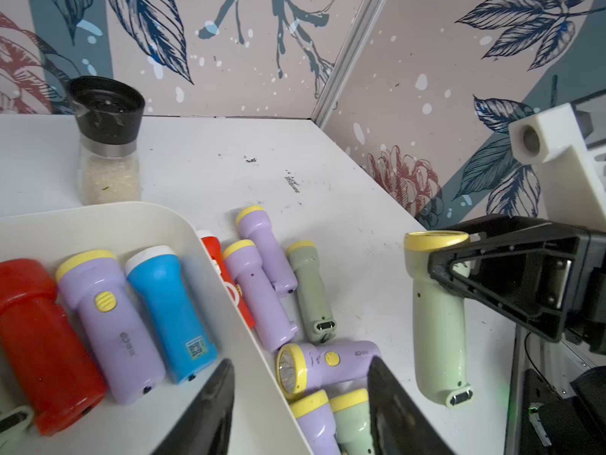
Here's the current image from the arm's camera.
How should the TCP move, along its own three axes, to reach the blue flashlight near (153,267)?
left by 13.8 cm, down by 5.7 cm, forward by 13.5 cm

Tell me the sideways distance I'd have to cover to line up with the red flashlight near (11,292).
left by 21.0 cm

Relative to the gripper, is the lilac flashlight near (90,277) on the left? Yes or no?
yes

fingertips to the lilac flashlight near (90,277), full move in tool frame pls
left by 17.4 cm, down by 4.6 cm, forward by 10.8 cm

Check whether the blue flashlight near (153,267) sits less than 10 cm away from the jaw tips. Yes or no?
no

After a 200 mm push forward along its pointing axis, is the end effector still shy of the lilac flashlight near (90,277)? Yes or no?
no

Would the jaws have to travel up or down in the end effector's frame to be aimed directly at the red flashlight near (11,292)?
down

